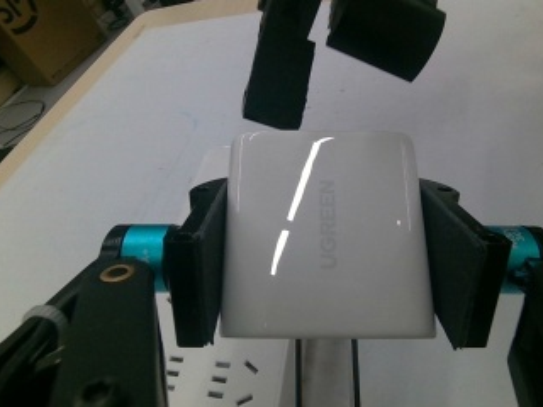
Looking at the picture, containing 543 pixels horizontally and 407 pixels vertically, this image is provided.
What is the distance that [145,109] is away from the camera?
40.1cm

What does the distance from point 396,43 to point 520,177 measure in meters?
0.148

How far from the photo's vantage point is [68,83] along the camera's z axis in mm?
2165

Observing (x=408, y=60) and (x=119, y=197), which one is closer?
(x=408, y=60)

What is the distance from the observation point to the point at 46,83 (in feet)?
7.289

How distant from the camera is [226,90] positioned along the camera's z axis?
0.374 metres

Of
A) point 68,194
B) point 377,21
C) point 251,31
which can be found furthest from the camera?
point 251,31

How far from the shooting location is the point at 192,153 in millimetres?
328

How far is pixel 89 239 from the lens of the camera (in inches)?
11.83

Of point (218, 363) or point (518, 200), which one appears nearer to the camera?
point (218, 363)

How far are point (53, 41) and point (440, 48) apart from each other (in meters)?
2.468

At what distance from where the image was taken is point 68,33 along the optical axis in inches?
88.36

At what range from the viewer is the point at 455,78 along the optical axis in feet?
0.940

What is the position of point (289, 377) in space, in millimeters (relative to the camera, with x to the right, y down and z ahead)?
(8, 80, 169)

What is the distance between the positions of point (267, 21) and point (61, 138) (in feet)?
1.187

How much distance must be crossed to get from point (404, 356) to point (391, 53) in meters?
0.140

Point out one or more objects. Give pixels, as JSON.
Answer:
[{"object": "white UGREEN wall charger", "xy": [326, 236]}]

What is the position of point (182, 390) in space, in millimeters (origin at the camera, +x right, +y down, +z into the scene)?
(-41, 87, 172)
